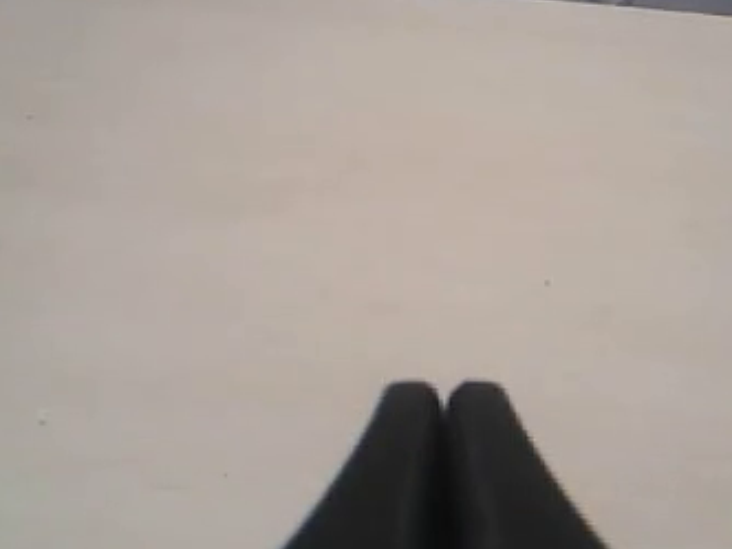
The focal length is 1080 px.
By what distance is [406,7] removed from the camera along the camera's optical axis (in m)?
0.625

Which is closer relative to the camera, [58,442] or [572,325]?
[58,442]

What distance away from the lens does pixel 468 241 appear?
45.6cm

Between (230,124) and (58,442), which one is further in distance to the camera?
(230,124)

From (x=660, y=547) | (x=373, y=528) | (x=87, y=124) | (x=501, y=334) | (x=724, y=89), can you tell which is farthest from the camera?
(x=724, y=89)

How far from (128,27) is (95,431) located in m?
0.288

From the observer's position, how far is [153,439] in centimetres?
37.1

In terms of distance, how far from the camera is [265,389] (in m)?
0.389

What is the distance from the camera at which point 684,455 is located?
0.371 metres

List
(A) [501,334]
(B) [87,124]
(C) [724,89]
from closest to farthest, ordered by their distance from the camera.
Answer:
1. (A) [501,334]
2. (B) [87,124]
3. (C) [724,89]

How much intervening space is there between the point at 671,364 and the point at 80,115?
29.6cm

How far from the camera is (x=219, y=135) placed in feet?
1.680

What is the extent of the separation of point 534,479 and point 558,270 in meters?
0.355

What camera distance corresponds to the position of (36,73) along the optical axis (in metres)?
0.548

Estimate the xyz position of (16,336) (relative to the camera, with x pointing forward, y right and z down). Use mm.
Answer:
(406, -125, 21)

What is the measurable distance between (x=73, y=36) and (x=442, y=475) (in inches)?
20.81

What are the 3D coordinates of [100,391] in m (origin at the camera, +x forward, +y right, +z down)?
(0.387, -0.091, 0.039)

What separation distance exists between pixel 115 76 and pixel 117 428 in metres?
0.235

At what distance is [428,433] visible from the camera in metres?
0.103

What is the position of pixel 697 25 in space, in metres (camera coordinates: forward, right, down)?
(0.623, 0.197, -0.147)

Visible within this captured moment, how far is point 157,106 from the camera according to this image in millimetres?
529

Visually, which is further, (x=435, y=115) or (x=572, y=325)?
(x=435, y=115)
